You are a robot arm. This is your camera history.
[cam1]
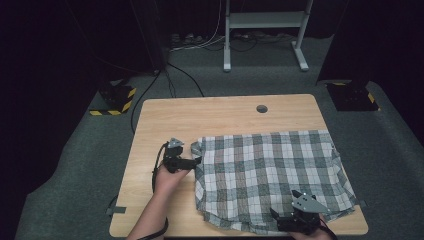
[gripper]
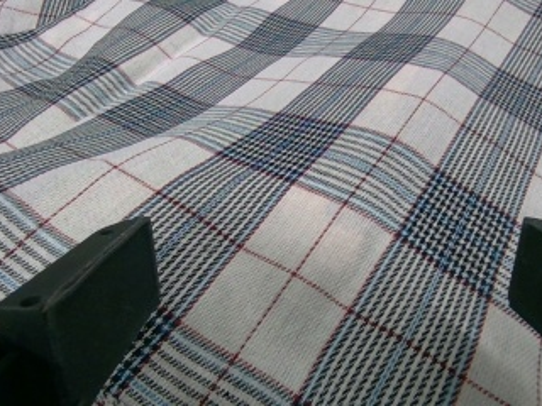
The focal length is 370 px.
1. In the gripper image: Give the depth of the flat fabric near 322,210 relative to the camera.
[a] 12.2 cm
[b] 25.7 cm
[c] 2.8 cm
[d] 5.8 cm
a
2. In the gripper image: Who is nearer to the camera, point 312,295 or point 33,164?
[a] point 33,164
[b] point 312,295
b
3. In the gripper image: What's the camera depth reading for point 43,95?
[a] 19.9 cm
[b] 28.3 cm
a
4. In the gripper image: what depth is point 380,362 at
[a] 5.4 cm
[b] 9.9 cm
b
